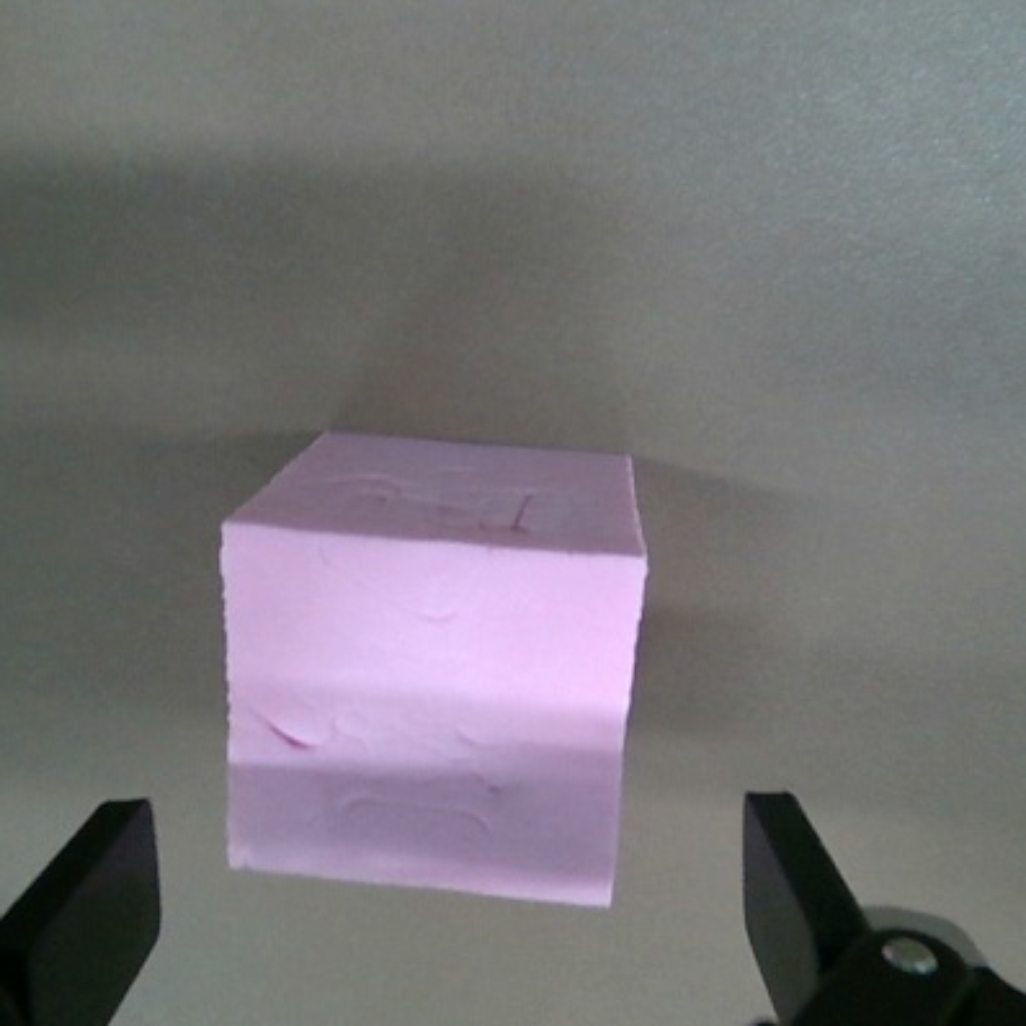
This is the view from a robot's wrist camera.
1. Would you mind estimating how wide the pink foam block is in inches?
2.4
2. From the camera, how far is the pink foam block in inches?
5.9
